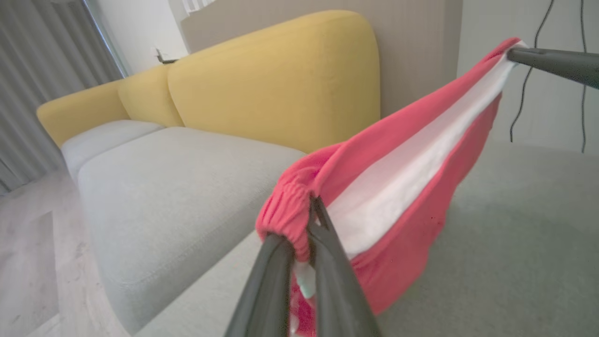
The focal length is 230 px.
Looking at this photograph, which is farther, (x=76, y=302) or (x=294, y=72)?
(x=76, y=302)

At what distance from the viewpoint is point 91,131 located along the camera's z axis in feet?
5.723

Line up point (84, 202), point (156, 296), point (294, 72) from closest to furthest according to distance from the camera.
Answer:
point (156, 296)
point (294, 72)
point (84, 202)

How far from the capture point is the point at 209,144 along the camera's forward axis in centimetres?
84.6

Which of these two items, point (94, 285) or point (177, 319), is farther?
point (94, 285)

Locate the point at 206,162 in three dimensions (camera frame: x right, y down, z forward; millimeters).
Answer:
(-280, -49, 683)

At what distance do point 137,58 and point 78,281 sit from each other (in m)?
2.084

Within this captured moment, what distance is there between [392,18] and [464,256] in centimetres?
73.9

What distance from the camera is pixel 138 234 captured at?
18.25 inches

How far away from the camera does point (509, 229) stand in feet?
0.890

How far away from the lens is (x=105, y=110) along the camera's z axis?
6.530 feet

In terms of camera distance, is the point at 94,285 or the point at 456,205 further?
the point at 94,285

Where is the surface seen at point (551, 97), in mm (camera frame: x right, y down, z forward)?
(844, -274, 720)

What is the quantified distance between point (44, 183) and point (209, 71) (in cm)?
237.4

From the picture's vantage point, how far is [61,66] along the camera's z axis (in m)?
2.266

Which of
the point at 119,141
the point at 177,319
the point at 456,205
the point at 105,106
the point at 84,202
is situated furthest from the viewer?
the point at 105,106

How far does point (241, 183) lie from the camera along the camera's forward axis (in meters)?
0.557

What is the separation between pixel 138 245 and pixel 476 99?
557 millimetres

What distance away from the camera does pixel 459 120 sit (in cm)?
15.7

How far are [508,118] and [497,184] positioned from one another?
714mm

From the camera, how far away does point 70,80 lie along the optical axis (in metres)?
2.348

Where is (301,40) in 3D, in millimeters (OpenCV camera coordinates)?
(4, -371, 605)

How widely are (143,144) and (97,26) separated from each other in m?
2.550
